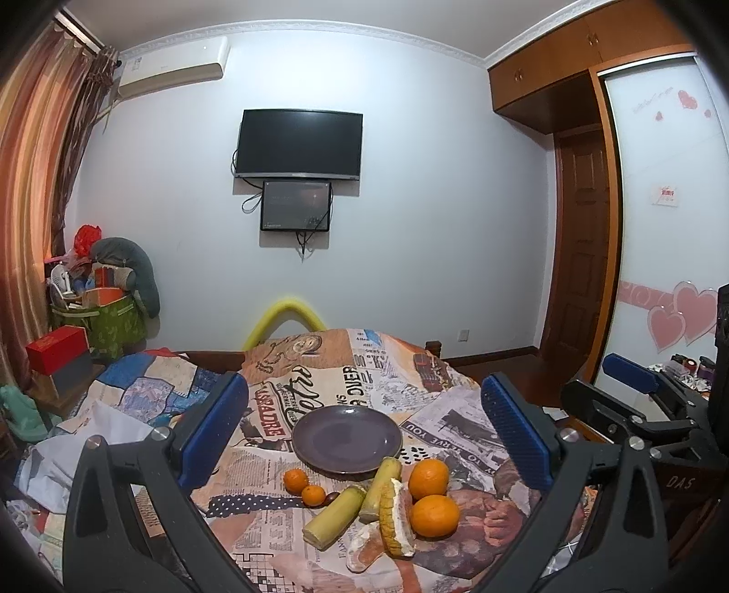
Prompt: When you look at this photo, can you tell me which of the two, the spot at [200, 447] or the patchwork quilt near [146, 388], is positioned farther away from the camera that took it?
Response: patchwork quilt near [146, 388]

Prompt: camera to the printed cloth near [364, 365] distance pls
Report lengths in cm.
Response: 79.1

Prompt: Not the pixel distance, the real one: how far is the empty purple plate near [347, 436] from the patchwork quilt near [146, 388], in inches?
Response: 31.0

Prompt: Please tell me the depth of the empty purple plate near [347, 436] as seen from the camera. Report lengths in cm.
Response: 46.6

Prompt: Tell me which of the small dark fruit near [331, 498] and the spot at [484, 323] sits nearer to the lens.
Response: small dark fruit near [331, 498]

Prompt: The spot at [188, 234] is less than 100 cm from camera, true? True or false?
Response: false

